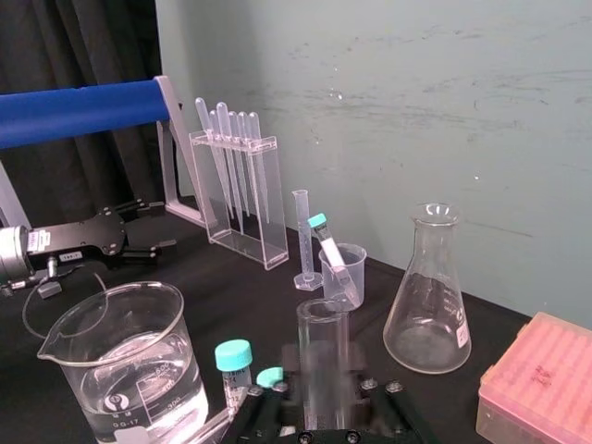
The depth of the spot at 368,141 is 80.2 centimeters.
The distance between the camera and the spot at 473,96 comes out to 61.0 centimeters.
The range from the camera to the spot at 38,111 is 51.1 centimeters.
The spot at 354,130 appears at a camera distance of 81.7 centimeters.
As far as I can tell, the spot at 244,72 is 103.8 centimeters from the camera.
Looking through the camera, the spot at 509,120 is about 58.2 centimeters away.
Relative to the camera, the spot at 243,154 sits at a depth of 56.6 centimeters.
